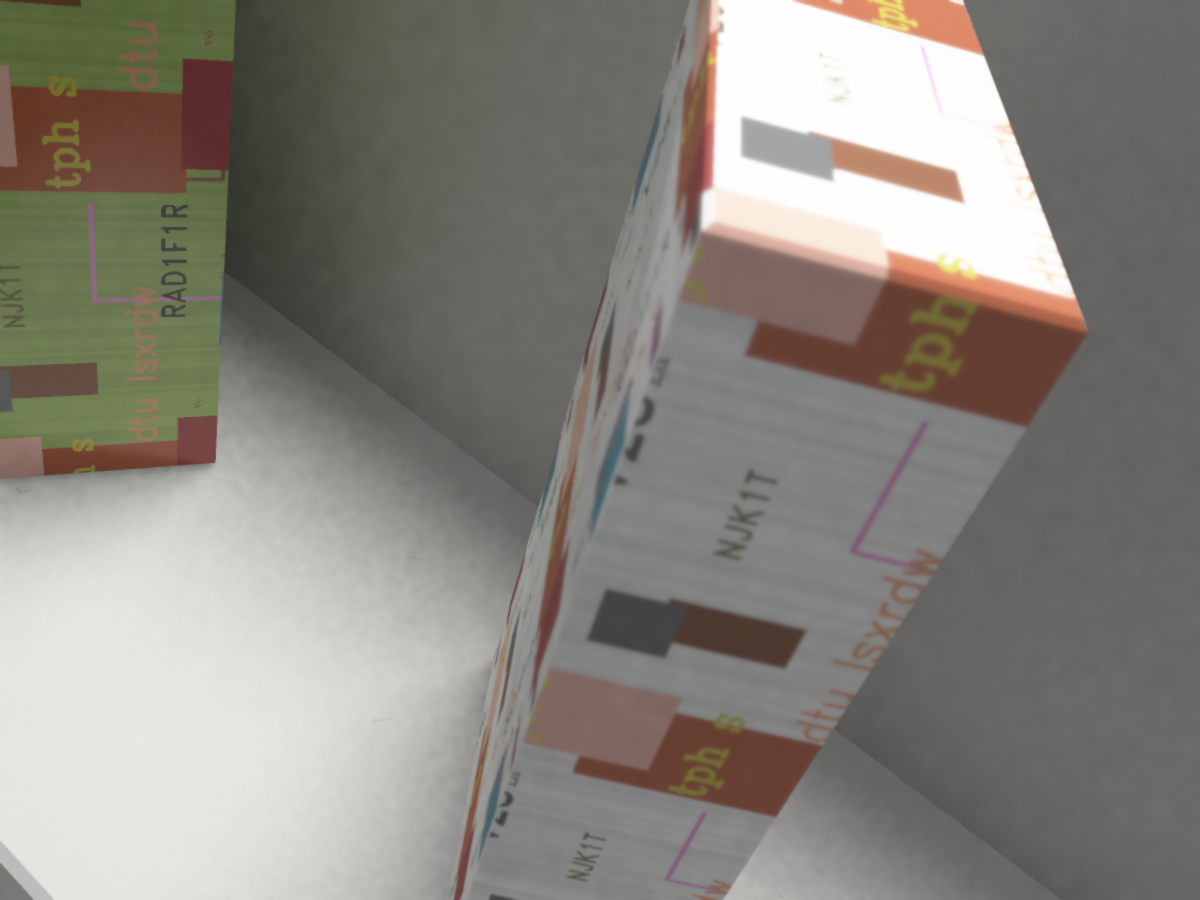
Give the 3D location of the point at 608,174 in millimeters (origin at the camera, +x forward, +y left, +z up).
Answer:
(263, -2, 60)

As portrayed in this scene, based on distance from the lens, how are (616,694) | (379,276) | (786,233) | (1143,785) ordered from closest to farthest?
(786,233)
(616,694)
(1143,785)
(379,276)

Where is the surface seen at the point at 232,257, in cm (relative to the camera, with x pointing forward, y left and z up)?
(36.1, 11.0, 5.8)

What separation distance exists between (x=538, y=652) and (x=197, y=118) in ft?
0.46

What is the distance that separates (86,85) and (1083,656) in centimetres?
22.5

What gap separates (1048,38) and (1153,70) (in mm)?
17

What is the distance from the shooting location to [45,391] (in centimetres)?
27.4

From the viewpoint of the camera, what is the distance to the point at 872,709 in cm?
28.4

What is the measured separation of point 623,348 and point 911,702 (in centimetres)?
15.8

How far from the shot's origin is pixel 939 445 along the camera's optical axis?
4.72 inches

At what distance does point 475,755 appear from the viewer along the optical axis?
0.854 ft

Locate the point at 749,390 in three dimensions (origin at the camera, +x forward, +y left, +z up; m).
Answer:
(0.117, -0.015, 0.006)

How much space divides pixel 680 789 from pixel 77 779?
139mm

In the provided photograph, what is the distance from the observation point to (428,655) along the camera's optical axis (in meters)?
0.28

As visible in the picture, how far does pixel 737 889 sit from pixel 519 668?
0.10m

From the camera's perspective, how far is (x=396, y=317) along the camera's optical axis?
32.7 cm

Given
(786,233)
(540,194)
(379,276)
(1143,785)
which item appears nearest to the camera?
(786,233)

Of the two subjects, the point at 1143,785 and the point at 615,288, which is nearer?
the point at 615,288

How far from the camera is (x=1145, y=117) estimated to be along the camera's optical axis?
0.633 ft

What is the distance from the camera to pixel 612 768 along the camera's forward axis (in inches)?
6.33

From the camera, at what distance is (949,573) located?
0.833 ft

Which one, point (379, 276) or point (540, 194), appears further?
point (379, 276)

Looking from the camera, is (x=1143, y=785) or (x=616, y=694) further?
(x=1143, y=785)
